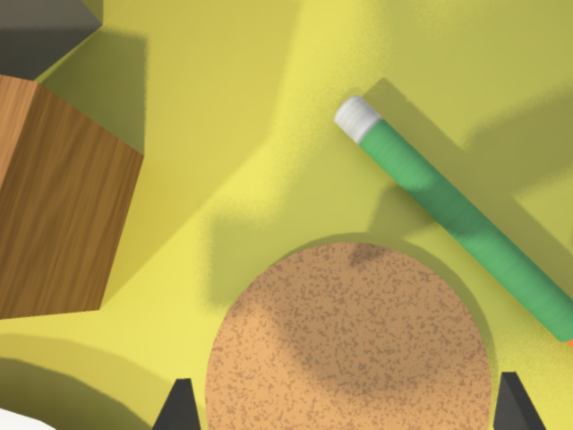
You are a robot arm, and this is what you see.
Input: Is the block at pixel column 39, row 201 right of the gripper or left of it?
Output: Left, as far as I can tell.
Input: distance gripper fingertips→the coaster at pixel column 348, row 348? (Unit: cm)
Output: About 4.7 centimeters.
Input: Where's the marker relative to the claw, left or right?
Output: It's right for the marker.
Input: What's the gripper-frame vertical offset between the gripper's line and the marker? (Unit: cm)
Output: Nudge it 2.0 centimeters up.
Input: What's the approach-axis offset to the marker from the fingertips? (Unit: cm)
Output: Estimated 5.7 centimeters.
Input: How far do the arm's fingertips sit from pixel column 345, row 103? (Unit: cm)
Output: 10.3 centimeters from the fingertips.
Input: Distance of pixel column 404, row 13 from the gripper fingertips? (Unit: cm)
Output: About 15.5 centimeters.
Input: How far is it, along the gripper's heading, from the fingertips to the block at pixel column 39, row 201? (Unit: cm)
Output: 2.9 centimeters more.
